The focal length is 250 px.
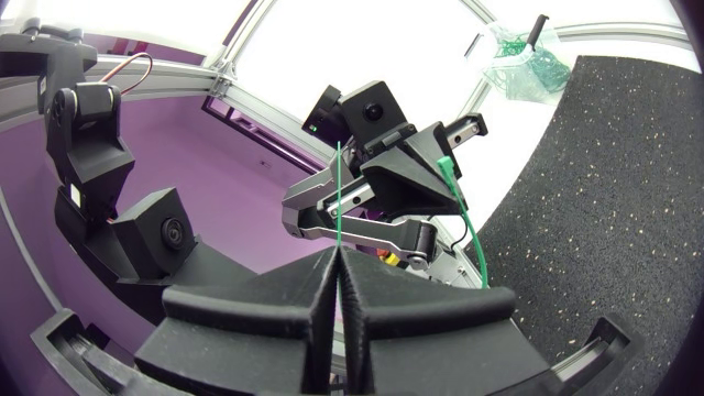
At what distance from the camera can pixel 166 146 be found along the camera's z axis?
211.5cm

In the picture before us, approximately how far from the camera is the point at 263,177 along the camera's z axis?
9.630ft

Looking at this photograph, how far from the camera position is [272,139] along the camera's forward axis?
289.8cm

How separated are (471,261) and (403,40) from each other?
67.3 cm

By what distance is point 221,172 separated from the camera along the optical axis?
2.471m

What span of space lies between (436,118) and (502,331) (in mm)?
843

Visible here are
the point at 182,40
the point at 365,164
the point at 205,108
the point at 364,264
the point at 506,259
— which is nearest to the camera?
the point at 364,264

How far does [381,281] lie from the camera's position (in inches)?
2.39

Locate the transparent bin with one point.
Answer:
(523,59)

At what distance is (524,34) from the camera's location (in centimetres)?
44.3

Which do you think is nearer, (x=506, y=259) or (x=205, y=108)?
(x=506, y=259)

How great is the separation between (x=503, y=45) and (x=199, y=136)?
3075 mm

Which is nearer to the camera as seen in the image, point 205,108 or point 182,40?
point 182,40

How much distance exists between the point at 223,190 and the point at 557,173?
2489mm

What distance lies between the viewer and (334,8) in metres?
0.645

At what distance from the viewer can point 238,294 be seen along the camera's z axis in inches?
1.70

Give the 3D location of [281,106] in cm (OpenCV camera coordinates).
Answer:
(-18.4, -24.1, 71.7)

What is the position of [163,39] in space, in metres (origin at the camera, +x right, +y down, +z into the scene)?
(-0.374, -0.308, 0.356)
